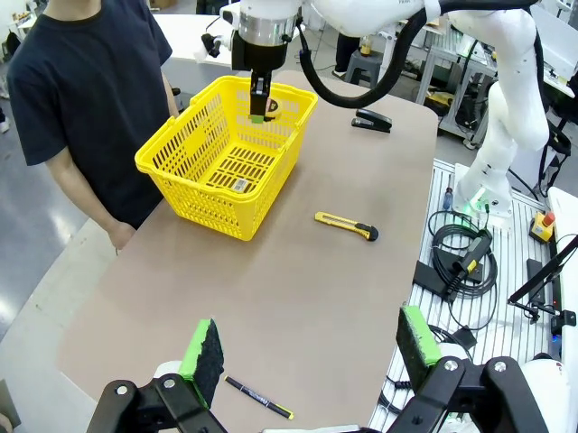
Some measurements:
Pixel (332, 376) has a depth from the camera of 52 centimetres.
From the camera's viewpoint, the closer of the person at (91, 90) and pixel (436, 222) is the person at (91, 90).
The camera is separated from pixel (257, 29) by 43 centimetres.
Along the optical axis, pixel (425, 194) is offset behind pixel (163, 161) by 16 centimetres.
